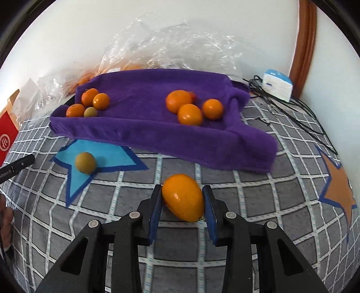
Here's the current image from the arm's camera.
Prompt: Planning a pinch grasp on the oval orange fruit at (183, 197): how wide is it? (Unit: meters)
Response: roughly 0.030 meters

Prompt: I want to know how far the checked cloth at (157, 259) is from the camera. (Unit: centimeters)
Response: The checked cloth at (157, 259) sits about 8.8 centimeters away.

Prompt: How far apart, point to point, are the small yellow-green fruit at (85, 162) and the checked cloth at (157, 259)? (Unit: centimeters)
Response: Around 12.3 centimeters, point to point.

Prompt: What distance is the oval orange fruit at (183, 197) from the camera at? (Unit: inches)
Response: That's 3.9 inches.

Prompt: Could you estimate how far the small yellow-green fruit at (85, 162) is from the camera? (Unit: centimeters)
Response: The depth is 12.8 centimeters.

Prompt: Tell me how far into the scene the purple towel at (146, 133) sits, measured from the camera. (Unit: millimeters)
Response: Around 147 millimeters.

